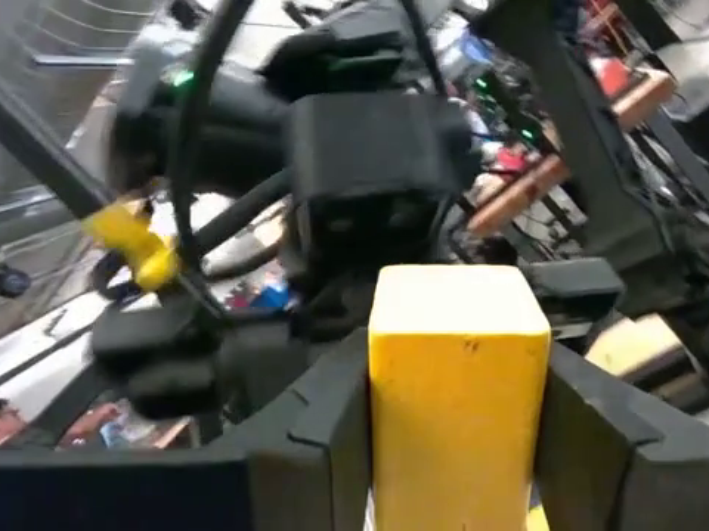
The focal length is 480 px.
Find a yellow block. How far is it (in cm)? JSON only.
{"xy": [457, 329], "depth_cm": 7.6}
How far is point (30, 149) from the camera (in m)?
0.457
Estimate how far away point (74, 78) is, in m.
2.412
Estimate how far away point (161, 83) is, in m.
0.181
